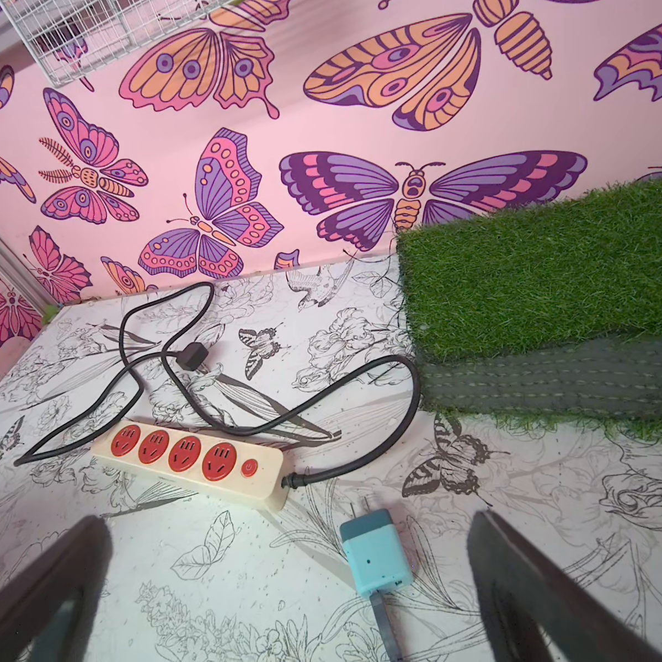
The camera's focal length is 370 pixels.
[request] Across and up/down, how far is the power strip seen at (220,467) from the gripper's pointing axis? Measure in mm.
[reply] Go 66 mm to the left and 187 mm down.
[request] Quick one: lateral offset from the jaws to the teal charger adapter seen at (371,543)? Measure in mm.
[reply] About 61 mm to the right, I think.
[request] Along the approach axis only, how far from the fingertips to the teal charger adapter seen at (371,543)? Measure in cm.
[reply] Close to 11.6 cm.
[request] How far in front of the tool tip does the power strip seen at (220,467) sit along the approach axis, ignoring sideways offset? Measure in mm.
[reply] 200 mm forward.
